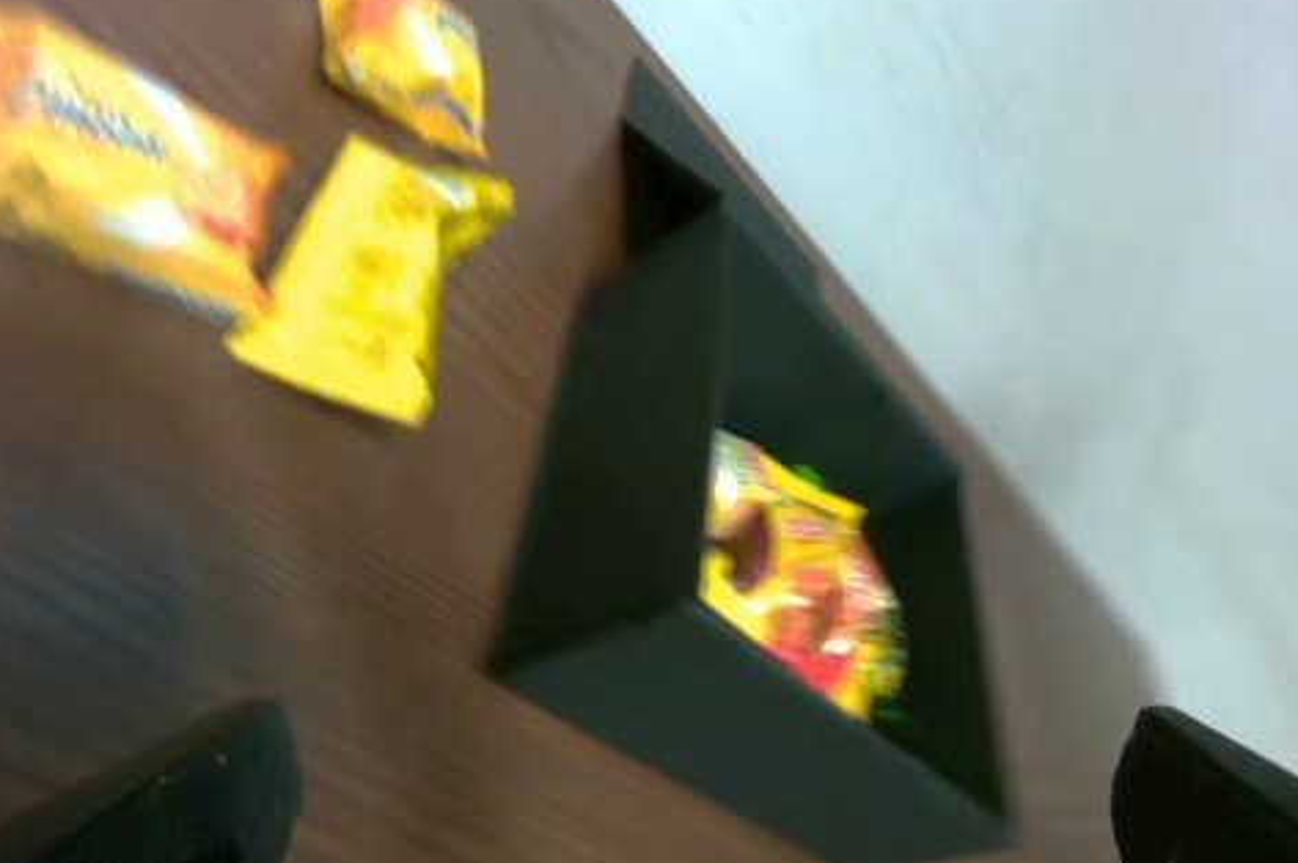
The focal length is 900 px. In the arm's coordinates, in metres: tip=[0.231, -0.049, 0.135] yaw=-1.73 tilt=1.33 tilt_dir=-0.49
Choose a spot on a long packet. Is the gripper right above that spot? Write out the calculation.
Long packet: at (48, 147)
Spot straight below the gripper: below the picture
Offset right in the picture ≈ -0.076 m
Offset up in the picture ≈ 0.140 m
Picture right, in the arm's axes = (cos(yaw), sin(yaw)) = (cos(-1.73), sin(-1.73)) = (-0.159, -0.987)
Picture up, in the arm's axes = (-sin(yaw), cos(yaw)) = (0.987, -0.159)
Move = offset right × picture right + offset up × picture up = -0.076 × (-0.159, -0.987) + 0.140 × (0.987, -0.159) = (0.150, 0.053) m
New position = tip + move = (0.231, -0.049) + (0.150, 0.053) = (0.381, 0.004) m
Distance to move = √(0.150² + 0.053²) = 0.159 m
Lined up (within 0.02 m)? 0.159 ≥ 0.02, so no
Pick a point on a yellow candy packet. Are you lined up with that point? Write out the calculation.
Yellow candy packet: at (397, 215)
Spot straight below the gripper: below the picture
Offset right in the picture ≈ -0.001 m
Offset up in the picture ≈ 0.185 m
Picture right, in the arm's axes = (cos(yaw), sin(yaw)) = (cos(-1.73), sin(-1.73)) = (-0.159, -0.987)
Picture up, in the arm's axes = (-sin(yaw), cos(yaw)) = (0.987, -0.159)
Move = offset right × picture right + offset up × picture up = -0.001 × (-0.159, -0.987) + 0.185 × (0.987, -0.159) = (0.183, -0.028) m
New position = tip + move = (0.231, -0.049) + (0.183, -0.028) = (0.414, -0.077) m
Distance to move = √(0.183² + (-0.028)²) = 0.185 m
Lined up (within 0.02 m)? 0.185 ≥ 0.02, so no
